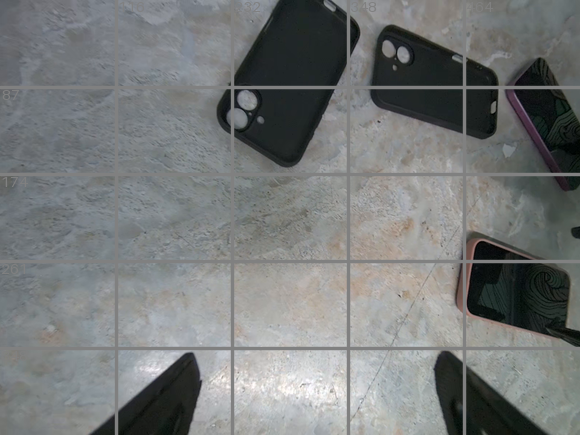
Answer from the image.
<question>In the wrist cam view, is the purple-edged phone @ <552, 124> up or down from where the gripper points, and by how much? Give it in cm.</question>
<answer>5.7 cm up.</answer>
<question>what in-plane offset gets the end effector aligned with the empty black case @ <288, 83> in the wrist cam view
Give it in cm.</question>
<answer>Translate 2.0 cm to the left and 9.5 cm up.</answer>
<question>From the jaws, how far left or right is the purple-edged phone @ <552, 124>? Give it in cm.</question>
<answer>That's 28.9 cm to the right.</answer>
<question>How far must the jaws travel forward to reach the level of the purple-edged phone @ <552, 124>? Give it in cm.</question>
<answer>Roughly 24.6 cm.</answer>
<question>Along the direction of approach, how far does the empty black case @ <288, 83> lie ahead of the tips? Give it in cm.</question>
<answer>Close to 18.0 cm.</answer>
